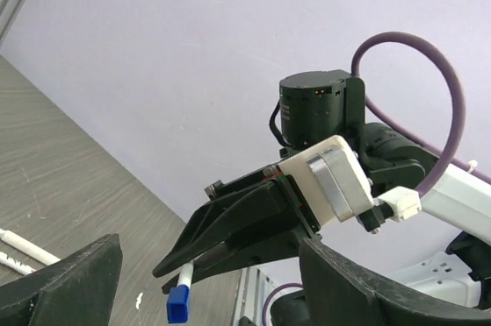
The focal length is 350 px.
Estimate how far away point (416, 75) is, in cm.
63.4
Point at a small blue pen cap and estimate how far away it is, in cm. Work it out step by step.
Location: (177, 299)
Edge pixels: (166, 304), (188, 304)
Size in the image = 188 - 166 = 22 px
Real size ≈ 1.3 cm
Depth = focal length × real size / size in the image = 350 × 1.3 / 22 = 20.7 cm
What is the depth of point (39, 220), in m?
0.44
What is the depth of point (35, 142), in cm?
55.5
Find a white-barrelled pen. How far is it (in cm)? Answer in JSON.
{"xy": [8, 236], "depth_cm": 38.1}
